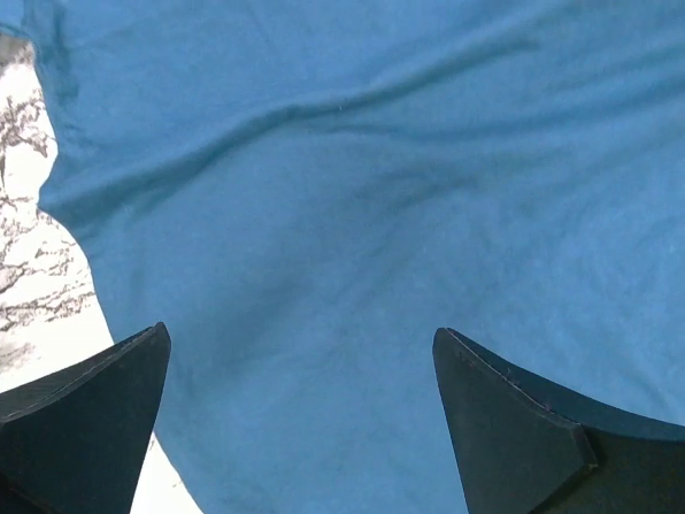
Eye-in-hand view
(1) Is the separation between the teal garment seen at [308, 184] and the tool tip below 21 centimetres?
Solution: yes
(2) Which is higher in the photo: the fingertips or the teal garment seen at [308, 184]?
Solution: the teal garment seen at [308, 184]
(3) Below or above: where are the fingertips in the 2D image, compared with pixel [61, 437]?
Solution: above
